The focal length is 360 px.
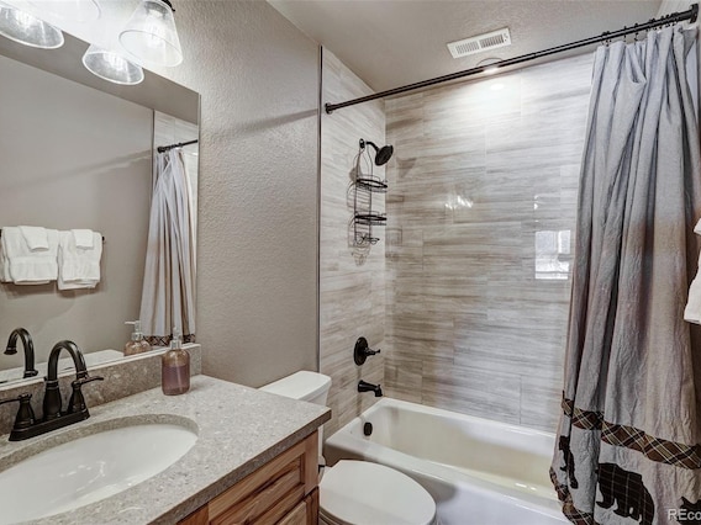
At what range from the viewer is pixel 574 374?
1.42 m

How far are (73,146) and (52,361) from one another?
605 millimetres

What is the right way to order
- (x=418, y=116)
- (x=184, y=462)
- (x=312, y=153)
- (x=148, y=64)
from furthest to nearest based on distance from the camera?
(x=418, y=116)
(x=312, y=153)
(x=148, y=64)
(x=184, y=462)

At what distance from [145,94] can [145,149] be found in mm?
189

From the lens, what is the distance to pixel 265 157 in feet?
5.57

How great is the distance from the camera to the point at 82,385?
3.25ft

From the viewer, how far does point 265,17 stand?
171 centimetres

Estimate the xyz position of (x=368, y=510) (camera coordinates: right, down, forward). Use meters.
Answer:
(0.07, 0.98, 1.41)

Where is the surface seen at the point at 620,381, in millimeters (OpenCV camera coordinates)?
(958, 423, 1262)

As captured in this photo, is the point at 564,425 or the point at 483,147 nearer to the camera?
the point at 564,425

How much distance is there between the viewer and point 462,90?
2428mm

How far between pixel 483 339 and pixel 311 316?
1159mm

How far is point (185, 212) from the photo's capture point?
52.7 inches

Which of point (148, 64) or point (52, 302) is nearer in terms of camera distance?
point (52, 302)

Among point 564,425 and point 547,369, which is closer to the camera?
point 564,425

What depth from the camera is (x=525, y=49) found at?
2.07m

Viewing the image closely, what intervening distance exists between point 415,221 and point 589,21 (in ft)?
4.68

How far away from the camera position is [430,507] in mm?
1404

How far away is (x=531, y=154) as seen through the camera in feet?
7.23

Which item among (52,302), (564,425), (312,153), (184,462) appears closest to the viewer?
(184,462)

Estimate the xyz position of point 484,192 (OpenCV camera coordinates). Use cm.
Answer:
(88, -46, 235)

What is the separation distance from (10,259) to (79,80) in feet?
1.80

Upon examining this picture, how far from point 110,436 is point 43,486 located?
157mm
